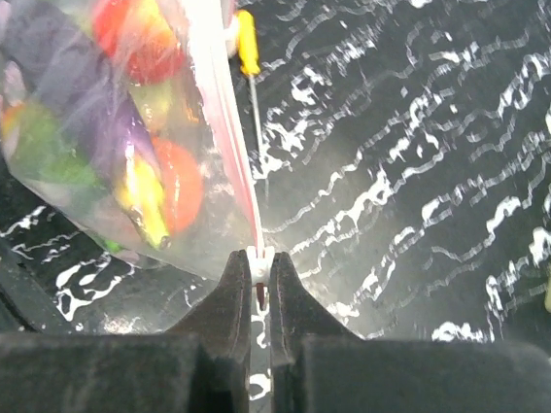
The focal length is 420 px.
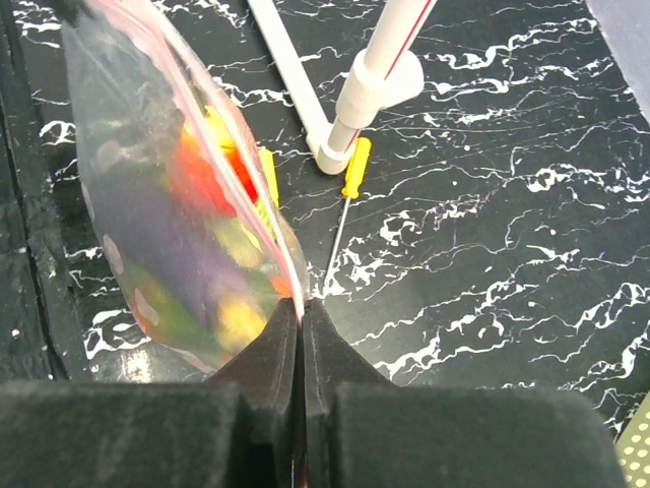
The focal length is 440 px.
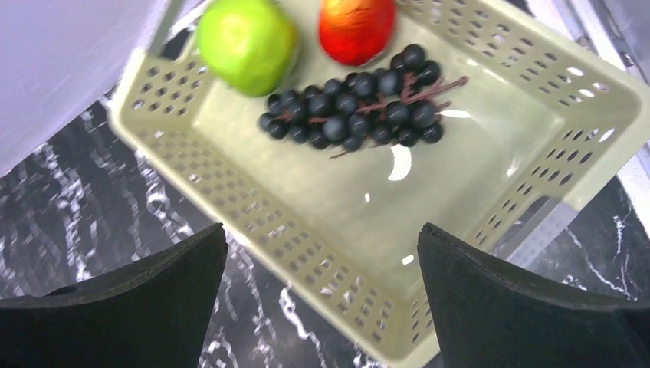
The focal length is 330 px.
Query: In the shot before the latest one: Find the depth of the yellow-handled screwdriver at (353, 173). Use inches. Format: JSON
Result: {"answer_in": 18.3}
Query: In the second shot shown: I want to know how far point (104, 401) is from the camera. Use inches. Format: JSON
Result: {"answer_in": 1.3}
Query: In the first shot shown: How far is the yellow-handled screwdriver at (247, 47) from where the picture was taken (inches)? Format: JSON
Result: {"answer_in": 17.0}
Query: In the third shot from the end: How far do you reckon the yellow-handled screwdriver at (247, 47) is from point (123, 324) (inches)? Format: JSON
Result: {"answer_in": 11.7}
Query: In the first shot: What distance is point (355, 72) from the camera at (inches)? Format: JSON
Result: {"answer_in": 18.3}
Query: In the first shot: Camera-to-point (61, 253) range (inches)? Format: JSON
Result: {"answer_in": 15.1}
